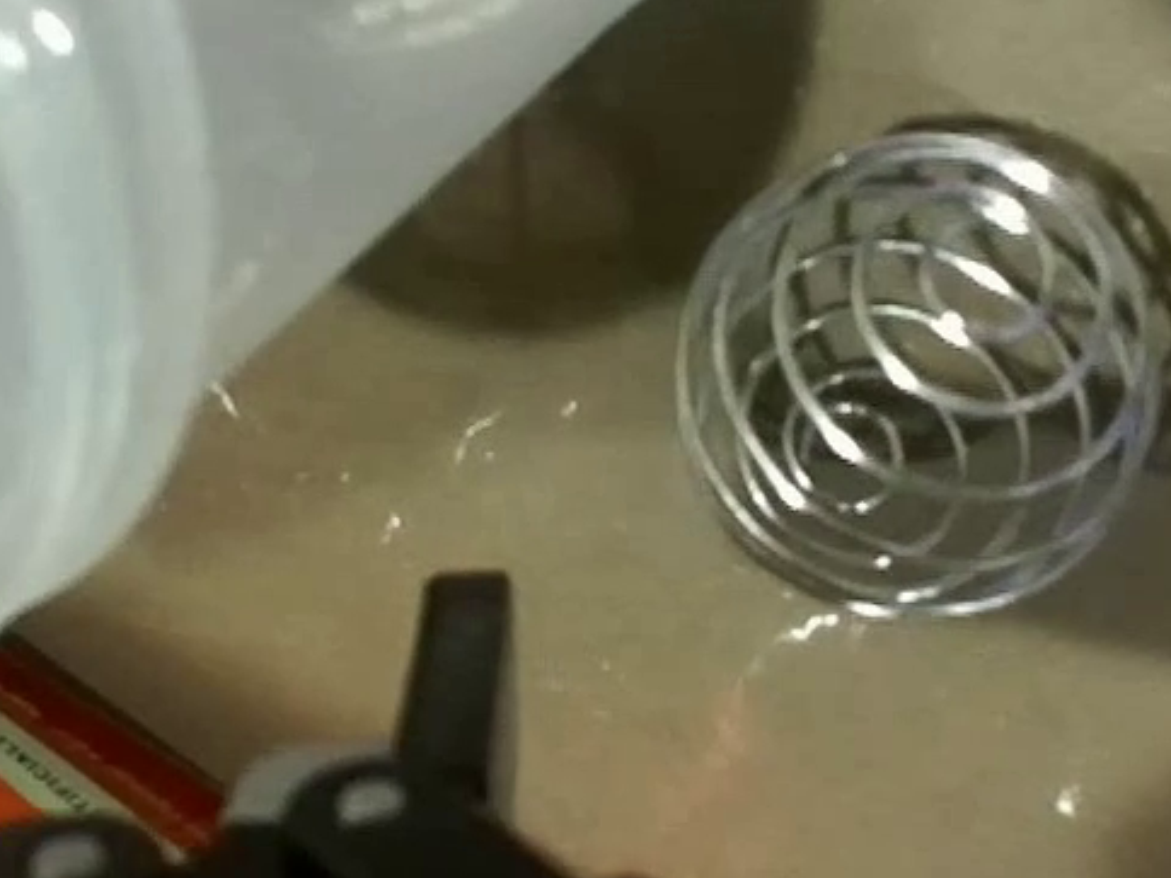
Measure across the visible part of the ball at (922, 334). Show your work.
Physical size ≈ 6.3 cm
Opposite edges: (831, 158), (1052, 583)
Size in pixels = √((1052 - 831)² + (583 - 158)²) = 479 px
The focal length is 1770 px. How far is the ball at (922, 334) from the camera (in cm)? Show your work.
Distance from the camera = focal length × physical size / size in pixels = 1770 × 6.3 / 479 = 23.3 cm
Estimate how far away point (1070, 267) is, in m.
0.210
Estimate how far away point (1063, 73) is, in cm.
19.9
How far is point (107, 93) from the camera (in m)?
0.101
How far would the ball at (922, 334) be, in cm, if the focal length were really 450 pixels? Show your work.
Distance from the camera = focal length × physical size / size in pixels = 450 × 6.3 / 479 = 5.9 cm
